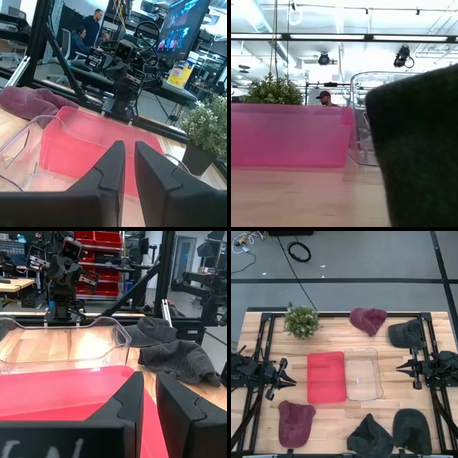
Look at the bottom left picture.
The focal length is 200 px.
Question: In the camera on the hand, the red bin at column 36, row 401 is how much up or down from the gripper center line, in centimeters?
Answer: down by 12.8 cm

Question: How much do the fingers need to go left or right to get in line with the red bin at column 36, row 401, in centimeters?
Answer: left by 15.6 cm

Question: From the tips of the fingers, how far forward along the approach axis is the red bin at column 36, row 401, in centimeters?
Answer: ~16.5 cm

